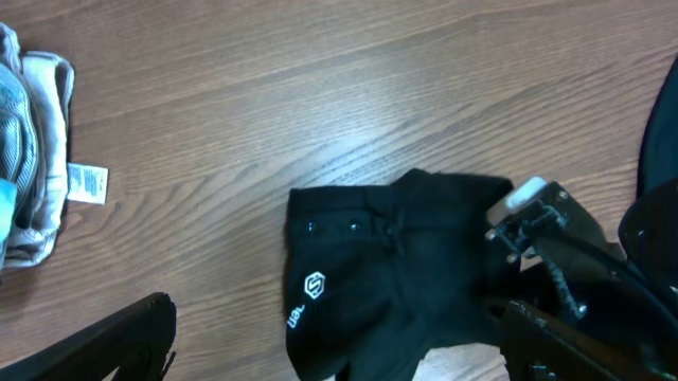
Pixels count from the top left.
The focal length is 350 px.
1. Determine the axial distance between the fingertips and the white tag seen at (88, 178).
Around 24.8 cm forward.
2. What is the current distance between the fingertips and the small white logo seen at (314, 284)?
Around 22.3 cm, I'd say.
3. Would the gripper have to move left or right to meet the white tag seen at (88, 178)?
Left.
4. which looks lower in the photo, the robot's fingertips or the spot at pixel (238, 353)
The spot at pixel (238, 353) is lower in the photo.
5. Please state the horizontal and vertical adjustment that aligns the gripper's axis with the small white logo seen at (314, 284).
The gripper should go 2.3 cm left and 14.0 cm down.
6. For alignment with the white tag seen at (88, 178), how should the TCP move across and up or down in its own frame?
To line the gripper up with the white tag seen at (88, 178) in its own frame, it should move 25.8 cm left and 7.0 cm down.
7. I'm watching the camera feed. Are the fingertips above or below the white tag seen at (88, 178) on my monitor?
The fingertips appear below the white tag seen at (88, 178) in the shot.
